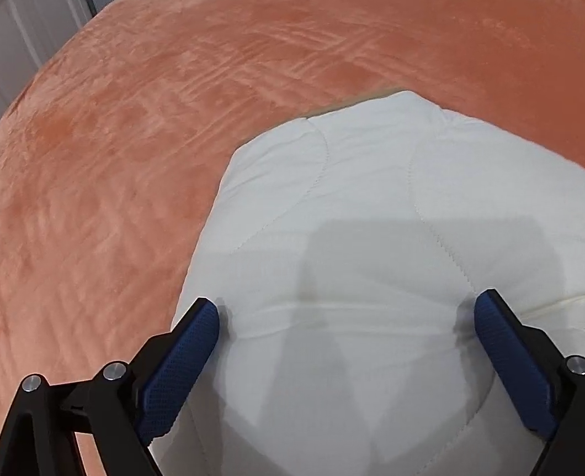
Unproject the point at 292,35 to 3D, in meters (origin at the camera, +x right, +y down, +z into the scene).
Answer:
(-0.008, -0.249, 0.367)

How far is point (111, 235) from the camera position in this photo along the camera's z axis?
0.786ft

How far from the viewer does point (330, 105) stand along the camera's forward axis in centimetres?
27.5

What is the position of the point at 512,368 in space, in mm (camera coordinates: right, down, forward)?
(59, 38, 75)

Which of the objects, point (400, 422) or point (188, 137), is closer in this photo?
point (400, 422)

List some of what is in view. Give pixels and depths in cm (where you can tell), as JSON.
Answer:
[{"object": "cream quilted padded jacket", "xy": [399, 241]}, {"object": "orange bedspread", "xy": [233, 63], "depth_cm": 34.6}]

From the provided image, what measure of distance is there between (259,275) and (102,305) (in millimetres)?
144

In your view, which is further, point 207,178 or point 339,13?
point 339,13

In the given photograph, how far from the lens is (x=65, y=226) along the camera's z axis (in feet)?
0.83

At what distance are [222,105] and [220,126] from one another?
0.102 ft

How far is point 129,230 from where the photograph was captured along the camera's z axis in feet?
0.79

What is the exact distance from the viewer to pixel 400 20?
1.181 feet

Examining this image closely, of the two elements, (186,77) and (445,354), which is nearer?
(445,354)

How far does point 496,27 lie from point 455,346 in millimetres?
449

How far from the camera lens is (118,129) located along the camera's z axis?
318 mm

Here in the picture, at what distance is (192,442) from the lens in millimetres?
107

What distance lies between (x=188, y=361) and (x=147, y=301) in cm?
12.6

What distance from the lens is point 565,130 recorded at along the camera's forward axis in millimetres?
223
